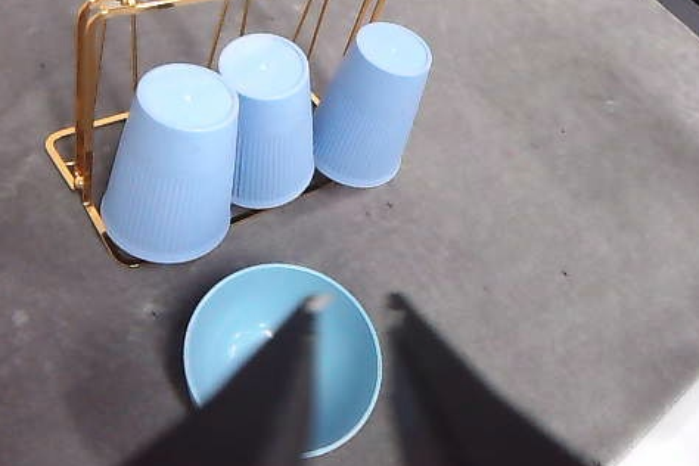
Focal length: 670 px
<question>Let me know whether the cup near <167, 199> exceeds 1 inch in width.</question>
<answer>yes</answer>
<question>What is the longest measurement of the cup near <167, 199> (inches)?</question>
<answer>4.9</answer>
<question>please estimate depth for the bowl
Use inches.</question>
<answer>17.2</answer>
